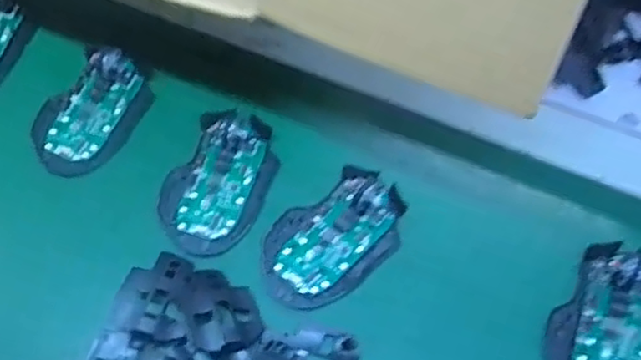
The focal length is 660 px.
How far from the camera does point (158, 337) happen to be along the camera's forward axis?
1.404 feet

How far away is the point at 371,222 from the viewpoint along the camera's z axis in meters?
0.480

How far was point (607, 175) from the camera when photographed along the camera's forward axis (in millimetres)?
505

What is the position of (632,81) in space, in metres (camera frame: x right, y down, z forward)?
(0.246, -0.075, 0.546)

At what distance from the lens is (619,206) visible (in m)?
0.499

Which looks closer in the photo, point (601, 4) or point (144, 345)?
point (144, 345)

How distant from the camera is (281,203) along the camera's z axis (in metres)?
0.495

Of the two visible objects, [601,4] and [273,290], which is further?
[601,4]

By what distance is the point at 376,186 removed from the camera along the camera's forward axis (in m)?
0.488

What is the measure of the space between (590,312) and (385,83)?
0.244 m

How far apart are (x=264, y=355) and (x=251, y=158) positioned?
154 millimetres

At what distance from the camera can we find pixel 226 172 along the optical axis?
50.1cm

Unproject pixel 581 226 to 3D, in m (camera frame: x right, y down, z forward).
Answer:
(0.188, 0.036, 0.485)

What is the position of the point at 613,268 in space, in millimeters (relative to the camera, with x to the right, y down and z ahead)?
(199, 62, 453)

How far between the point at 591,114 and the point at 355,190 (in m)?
0.204

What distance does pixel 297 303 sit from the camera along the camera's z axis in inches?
17.98

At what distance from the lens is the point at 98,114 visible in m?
0.528

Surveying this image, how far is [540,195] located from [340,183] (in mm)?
149

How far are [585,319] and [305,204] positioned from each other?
210 millimetres

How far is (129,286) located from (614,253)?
0.336m
